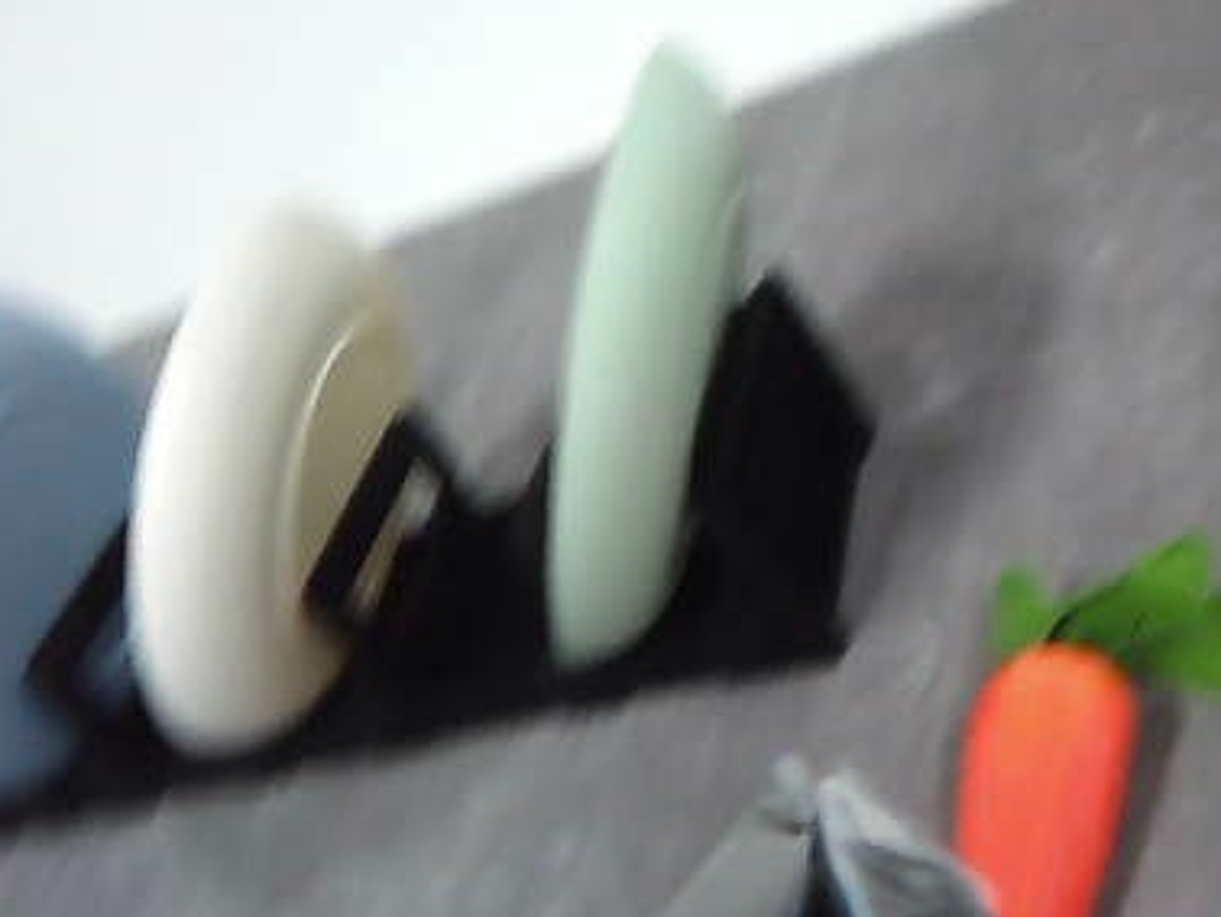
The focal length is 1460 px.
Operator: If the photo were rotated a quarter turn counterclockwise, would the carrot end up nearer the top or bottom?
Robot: top
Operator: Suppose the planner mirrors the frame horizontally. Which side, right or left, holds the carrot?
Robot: left
